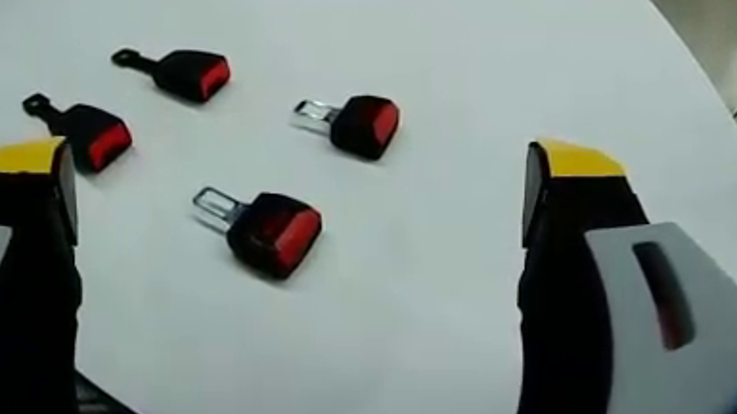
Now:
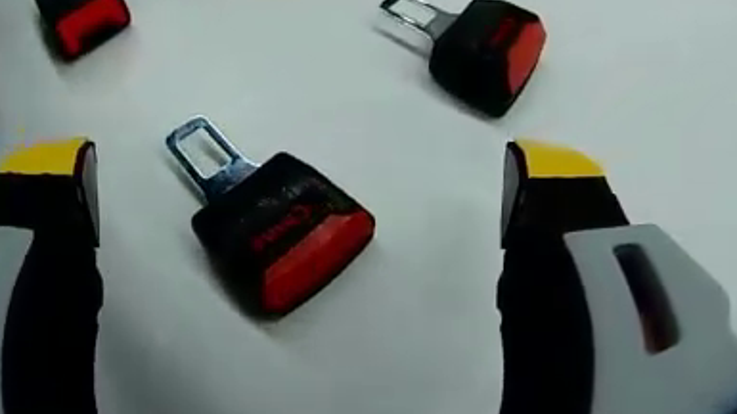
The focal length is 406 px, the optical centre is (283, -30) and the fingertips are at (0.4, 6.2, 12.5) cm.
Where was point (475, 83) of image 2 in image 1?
[360, 143]
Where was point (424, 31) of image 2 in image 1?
[324, 121]
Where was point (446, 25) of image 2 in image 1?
[337, 115]
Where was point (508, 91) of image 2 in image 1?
[379, 144]
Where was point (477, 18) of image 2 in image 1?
[354, 108]
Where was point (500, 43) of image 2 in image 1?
[368, 119]
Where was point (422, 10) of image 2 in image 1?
[321, 109]
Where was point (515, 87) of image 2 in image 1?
[383, 142]
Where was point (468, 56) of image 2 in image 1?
[352, 129]
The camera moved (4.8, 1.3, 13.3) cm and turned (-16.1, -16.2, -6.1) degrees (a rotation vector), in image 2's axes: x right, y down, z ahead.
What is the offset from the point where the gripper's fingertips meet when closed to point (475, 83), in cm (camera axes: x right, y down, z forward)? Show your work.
Match in image 1: (360, 143)
Lens distortion: too large to triangulate
Depth: about 15.9 cm
Right of the camera: about 8.5 cm
Down from the camera: about 5.0 cm
From the fingertips = (right, down, depth) - fingertips = (8.5, 5.0, 15.9) - (0.4, 6.2, 12.5) = (8.1, -1.2, 3.4) cm
Is that point where the fingertips would close? no
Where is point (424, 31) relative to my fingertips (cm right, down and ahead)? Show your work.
Match in image 1: (324, 121)
Lens distortion: too large to triangulate
Depth: about 20.2 cm
Right of the camera: about 7.4 cm
Down from the camera: about 3.2 cm
From the fingertips = (right, down, depth) - fingertips = (7.4, 3.2, 20.2) - (0.4, 6.2, 12.5) = (7.0, -3.0, 7.7) cm
Is that point where the fingertips would close? no
